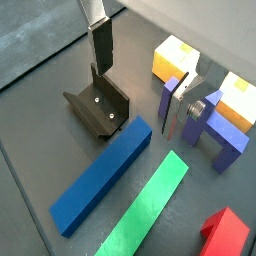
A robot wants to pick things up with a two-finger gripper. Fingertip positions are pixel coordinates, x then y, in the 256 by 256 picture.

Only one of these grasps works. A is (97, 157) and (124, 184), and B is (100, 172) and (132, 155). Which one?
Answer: A

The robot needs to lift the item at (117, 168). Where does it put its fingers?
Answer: [[93, 156], [123, 192]]

